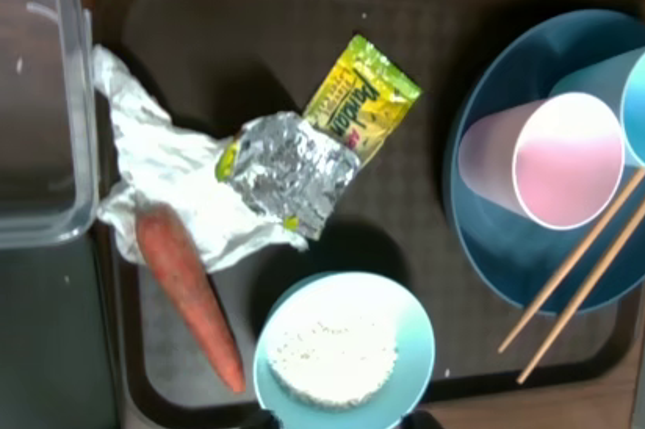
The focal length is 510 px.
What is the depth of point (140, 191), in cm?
29.6
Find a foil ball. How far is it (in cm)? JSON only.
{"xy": [288, 169], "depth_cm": 30.6}
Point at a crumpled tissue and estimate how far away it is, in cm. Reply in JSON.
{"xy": [169, 180], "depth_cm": 30.0}
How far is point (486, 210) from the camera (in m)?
0.376
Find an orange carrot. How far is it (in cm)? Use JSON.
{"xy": [185, 295], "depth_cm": 30.4}
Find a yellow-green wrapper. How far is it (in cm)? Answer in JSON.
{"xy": [363, 91], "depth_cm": 33.4}
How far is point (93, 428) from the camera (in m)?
0.333
